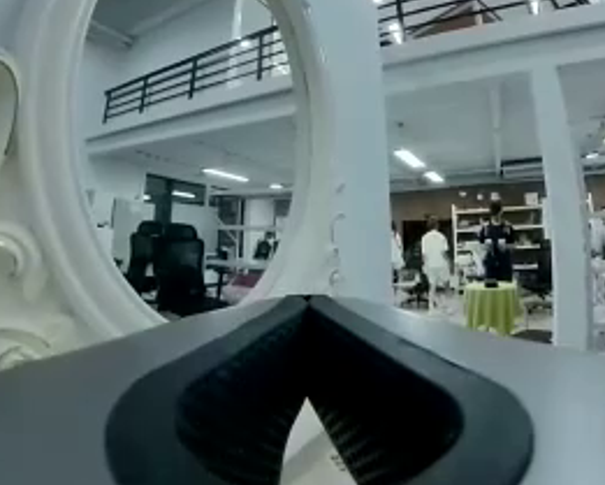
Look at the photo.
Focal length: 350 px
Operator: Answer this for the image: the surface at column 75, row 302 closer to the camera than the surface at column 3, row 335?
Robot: no
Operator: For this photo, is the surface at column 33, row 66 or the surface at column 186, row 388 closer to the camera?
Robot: the surface at column 186, row 388
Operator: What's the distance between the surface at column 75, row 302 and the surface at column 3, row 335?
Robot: 6.7 centimetres
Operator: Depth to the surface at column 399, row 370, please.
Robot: 8.0 centimetres
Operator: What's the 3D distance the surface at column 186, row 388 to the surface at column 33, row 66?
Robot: 26.9 centimetres
